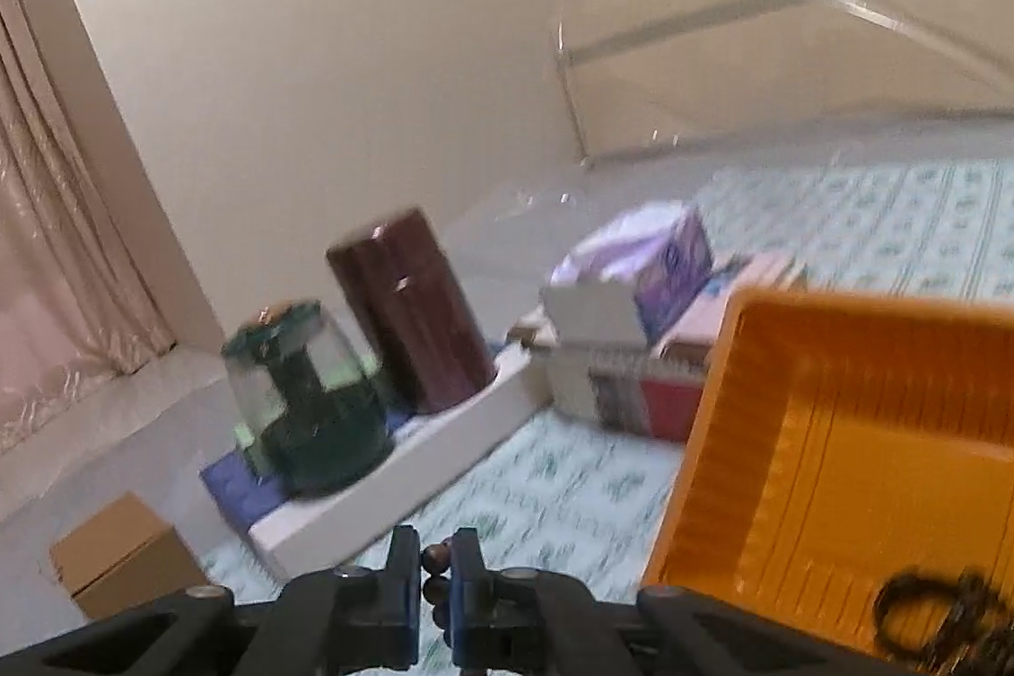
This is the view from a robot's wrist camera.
* **true length of the brown canister:** 7.7 inches
* **width across the brown canister:** 4.1 inches
* **which nearer the brown canister or the cardboard box seen at (124, 557):** the cardboard box
* **distance between the orange ribbed tray seen at (867, 439) and the brown canister seen at (393, 269):** 17.5 inches
